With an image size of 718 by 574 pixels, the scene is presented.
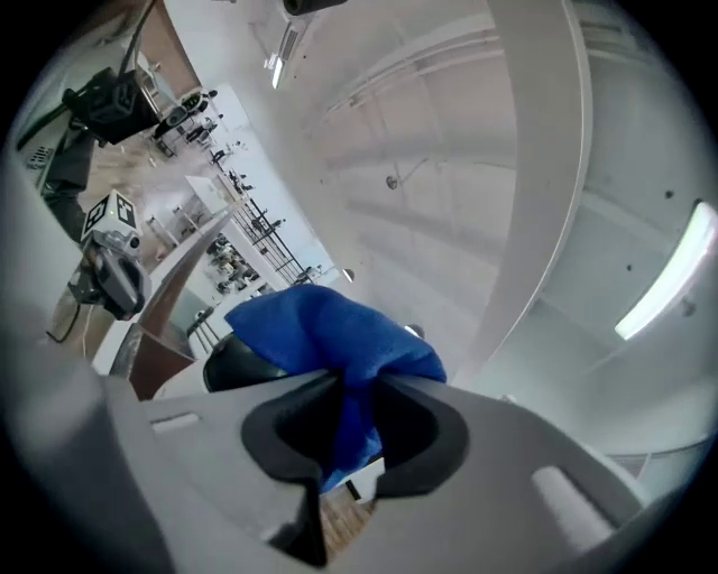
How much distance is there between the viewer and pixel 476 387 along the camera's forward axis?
7.238 ft

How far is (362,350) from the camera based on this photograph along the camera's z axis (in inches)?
3.83

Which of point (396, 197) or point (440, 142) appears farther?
point (396, 197)

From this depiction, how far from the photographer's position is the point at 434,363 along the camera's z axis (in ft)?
0.320

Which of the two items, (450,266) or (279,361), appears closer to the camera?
(279,361)

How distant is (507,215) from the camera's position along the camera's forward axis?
4.781ft

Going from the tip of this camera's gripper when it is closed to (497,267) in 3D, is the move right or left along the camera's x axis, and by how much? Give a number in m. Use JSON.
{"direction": "right", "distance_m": 1.848}

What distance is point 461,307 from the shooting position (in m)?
2.763

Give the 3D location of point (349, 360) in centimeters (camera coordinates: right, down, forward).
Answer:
(-0.6, 4.5, 9.6)

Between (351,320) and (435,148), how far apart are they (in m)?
2.443

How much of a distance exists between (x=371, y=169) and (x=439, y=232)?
1.583 m

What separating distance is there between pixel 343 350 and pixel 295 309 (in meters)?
0.042

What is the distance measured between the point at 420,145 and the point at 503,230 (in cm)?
147.5

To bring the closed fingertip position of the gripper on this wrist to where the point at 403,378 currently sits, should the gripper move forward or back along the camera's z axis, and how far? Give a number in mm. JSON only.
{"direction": "back", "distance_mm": 21}

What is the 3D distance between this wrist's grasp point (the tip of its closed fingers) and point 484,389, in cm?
327.1

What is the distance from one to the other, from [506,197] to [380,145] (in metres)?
1.915

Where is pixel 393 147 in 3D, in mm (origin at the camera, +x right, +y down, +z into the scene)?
(490, -1994, 2039)

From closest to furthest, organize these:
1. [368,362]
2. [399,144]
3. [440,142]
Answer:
[368,362], [440,142], [399,144]

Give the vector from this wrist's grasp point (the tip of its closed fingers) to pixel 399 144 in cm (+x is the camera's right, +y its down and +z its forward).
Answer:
(57.1, -201.3, 182.0)

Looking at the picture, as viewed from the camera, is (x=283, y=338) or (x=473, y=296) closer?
(x=283, y=338)

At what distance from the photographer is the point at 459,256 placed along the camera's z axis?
7.506 ft

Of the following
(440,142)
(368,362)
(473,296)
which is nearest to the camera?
(368,362)

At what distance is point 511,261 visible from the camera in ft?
2.261

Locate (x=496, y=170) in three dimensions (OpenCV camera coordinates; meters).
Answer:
(1.424, -1.183, 1.272)

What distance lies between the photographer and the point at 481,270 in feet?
6.905

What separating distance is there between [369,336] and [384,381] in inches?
1.09

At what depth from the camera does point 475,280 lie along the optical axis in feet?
7.489
